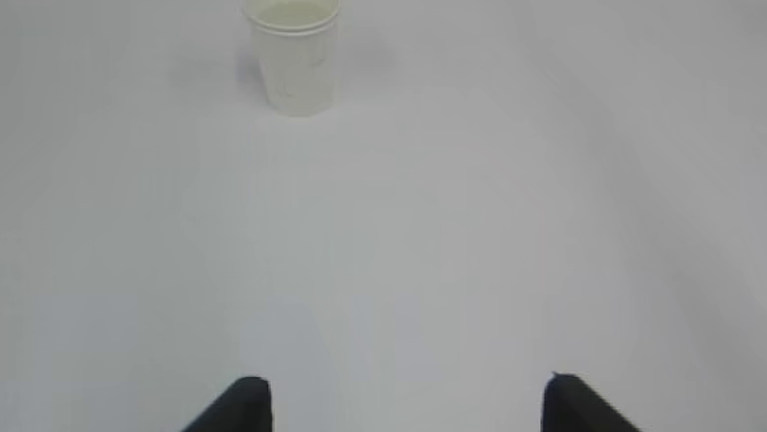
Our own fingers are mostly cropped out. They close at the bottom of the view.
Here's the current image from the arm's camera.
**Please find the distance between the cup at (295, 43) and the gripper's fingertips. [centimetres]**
40.1

